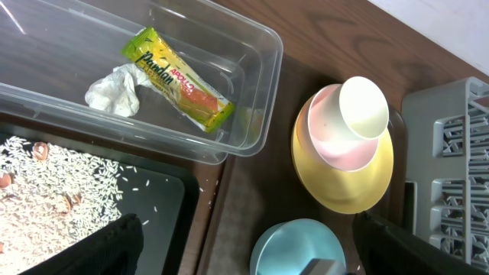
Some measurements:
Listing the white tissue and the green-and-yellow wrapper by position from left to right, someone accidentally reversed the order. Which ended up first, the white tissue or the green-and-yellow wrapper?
the green-and-yellow wrapper

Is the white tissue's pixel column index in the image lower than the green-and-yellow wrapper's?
yes

